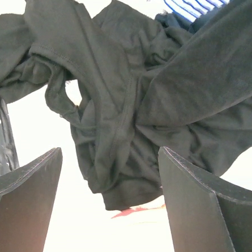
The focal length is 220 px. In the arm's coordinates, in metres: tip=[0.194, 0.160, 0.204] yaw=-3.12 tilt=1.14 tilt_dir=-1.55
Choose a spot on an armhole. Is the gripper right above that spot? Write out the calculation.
Armhole: pixel (72, 93)
Where the gripper would land: (111, 168)
Gap right in the image ≈ -0.065 m
Gap up in the image ≈ 0.125 m
Image right, in the arm's axes = (cos(yaw), sin(yaw)) = (cos(-3.12), sin(-3.12)) = (-1.000, -0.022)
Image up, in the arm's axes = (-sin(yaw), cos(yaw)) = (0.022, -1.000)
Move = gap right × image right + gap up × image up = -0.065 × (-1.000, -0.022) + 0.125 × (0.022, -1.000) = (0.068, -0.124) m
Target = tip + move = (0.194, 0.160) + (0.068, -0.124) = (0.262, 0.036) m
Length of the move = √(0.068² + (-0.124)²) = 0.141 m
Lined up (within 0.02 m)? 0.141 ≥ 0.02, so no
